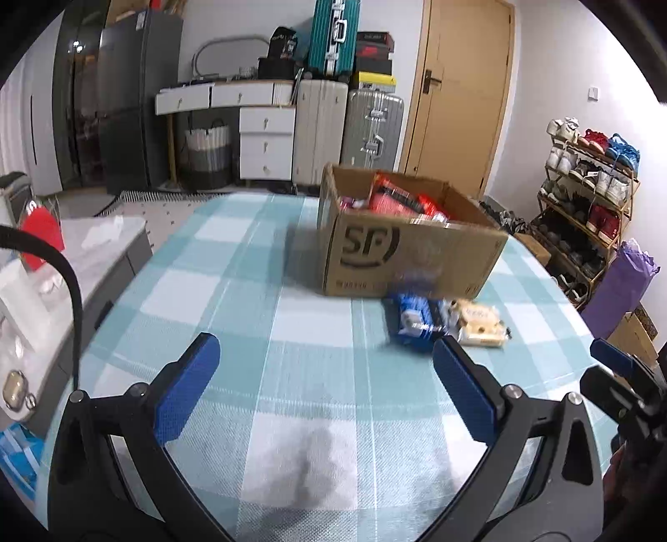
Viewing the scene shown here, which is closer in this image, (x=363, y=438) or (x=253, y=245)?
(x=363, y=438)

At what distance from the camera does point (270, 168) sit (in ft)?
6.07

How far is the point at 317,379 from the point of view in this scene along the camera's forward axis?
0.746ft

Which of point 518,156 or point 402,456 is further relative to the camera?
point 518,156

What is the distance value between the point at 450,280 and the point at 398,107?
165.4 centimetres

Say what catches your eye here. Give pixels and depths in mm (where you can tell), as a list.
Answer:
- teal checked tablecloth (266, 300): 305 mm
- side table (61, 292)
- open cardboard box (396, 254): 278 mm
- blue snack packet (411, 322): 268 mm
- shoe rack (583, 199)
- cream biscuit packet (480, 322): 277 mm

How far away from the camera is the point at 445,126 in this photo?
7.287ft

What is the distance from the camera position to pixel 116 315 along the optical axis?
0.778 ft

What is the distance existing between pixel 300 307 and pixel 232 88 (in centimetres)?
175.6

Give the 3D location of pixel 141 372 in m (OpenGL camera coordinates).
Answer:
(-0.192, -0.114, -0.192)

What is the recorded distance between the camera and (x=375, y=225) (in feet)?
0.84

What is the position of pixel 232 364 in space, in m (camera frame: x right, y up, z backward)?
(-0.095, -0.102, -0.227)

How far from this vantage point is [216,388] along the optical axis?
0.662 feet

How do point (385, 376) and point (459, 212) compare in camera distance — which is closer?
point (385, 376)

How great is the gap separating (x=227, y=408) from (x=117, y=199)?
2444 millimetres

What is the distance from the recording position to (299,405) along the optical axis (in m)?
0.20

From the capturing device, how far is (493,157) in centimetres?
238.3

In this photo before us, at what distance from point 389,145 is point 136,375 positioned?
6.145ft
